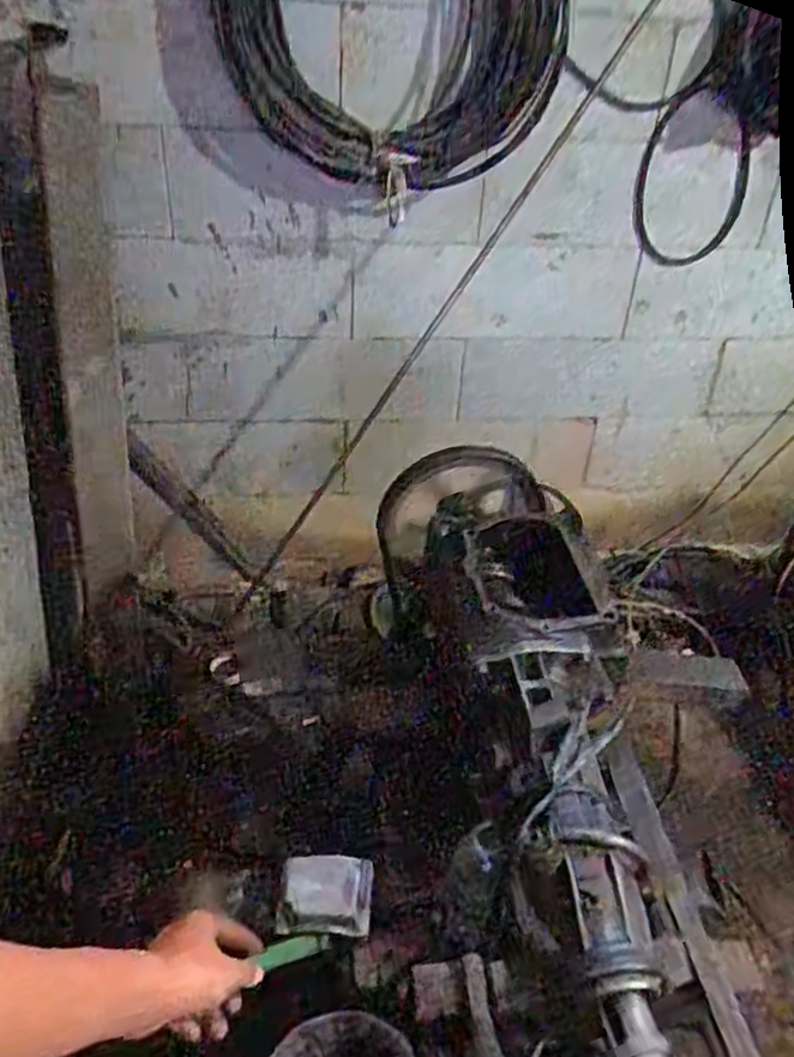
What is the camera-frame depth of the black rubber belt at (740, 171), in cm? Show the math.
Opposite edges: (705, 82), (652, 261)
True span across the line of sight ≈ 34.8 cm
Span in the image = √((705 − 652)² + (261 − 82)²) = 187 px
Focal length ≈ 800 px
Distance = focal length × true span ÷ span in the image = 800 × 34.8 ÷ 187 = 148.9 cm
